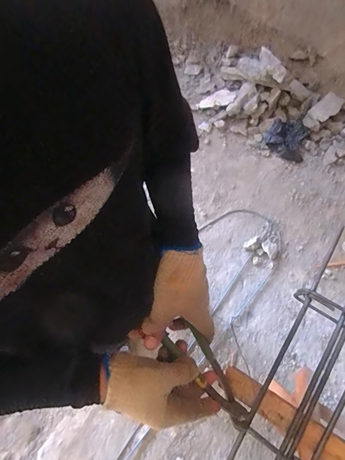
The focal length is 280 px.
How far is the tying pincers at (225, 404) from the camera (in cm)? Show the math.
Edge pixels: (165, 334), (248, 414)
Physical size ≈ 17.4 cm
Size in the image = √((248 − 165)² + (414 − 334)²) = 115 px
Distance from the camera = focal length × physical size / size in the image = 280 × 17.4 / 115 = 42.4 cm
